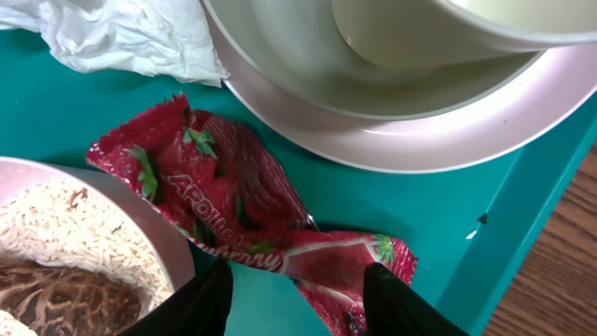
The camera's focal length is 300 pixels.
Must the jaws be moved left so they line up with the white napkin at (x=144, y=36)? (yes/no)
Yes
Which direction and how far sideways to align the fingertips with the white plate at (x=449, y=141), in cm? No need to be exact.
Right 6 centimeters
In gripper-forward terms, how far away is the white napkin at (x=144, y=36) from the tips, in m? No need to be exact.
0.04 meters
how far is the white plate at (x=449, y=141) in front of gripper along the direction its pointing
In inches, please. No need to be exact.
2 inches
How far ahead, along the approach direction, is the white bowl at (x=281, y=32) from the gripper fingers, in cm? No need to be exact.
7 centimeters
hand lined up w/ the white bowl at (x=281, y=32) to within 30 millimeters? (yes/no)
No
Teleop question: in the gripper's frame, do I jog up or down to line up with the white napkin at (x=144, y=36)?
Up
